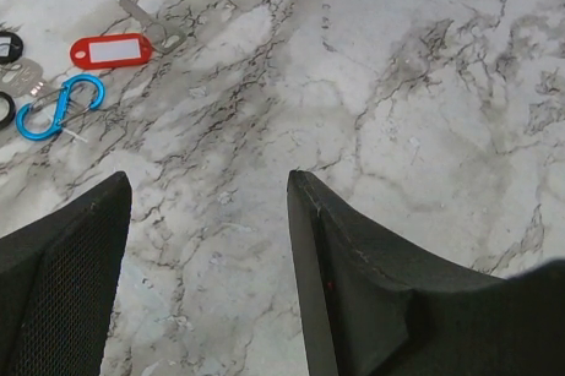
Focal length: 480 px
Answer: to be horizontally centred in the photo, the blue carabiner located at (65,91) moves right.
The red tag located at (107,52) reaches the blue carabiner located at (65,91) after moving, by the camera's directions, 1 in to the left, 1 in down and 1 in back.
